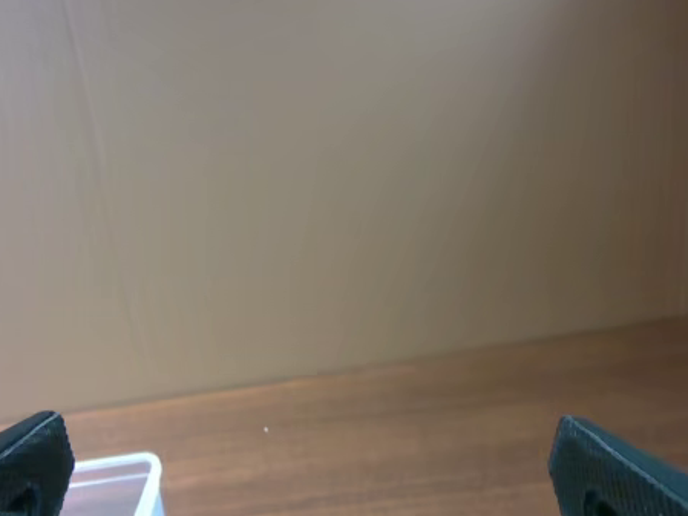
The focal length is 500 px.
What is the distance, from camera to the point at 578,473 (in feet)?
0.291

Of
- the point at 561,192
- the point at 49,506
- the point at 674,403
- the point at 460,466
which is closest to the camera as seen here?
the point at 49,506

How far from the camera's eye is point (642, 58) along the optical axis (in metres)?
0.592

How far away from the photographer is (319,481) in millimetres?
456

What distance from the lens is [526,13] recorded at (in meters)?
0.562

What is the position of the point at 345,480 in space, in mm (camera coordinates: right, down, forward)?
(1, 203, 454)

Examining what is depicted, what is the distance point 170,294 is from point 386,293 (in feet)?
0.879

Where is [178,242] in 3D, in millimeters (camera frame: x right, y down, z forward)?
(-199, -18, 586)

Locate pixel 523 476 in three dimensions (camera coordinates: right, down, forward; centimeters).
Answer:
(15.2, 18.7, 43.1)

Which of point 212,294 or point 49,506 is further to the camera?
point 212,294

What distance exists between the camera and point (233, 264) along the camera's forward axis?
0.599m

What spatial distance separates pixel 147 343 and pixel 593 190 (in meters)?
0.585

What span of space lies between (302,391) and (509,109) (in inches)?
16.42

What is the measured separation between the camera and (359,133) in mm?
575

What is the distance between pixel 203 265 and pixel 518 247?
390 millimetres

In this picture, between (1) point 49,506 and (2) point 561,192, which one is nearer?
(1) point 49,506

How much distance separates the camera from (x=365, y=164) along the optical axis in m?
0.585

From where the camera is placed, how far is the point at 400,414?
54.3 cm

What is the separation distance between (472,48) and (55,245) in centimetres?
53.6

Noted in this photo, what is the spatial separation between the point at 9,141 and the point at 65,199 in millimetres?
86

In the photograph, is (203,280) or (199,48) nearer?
(199,48)

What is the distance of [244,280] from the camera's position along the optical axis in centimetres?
60.5

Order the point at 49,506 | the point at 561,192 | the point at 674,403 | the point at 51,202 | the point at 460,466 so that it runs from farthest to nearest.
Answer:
1. the point at 561,192
2. the point at 51,202
3. the point at 674,403
4. the point at 460,466
5. the point at 49,506
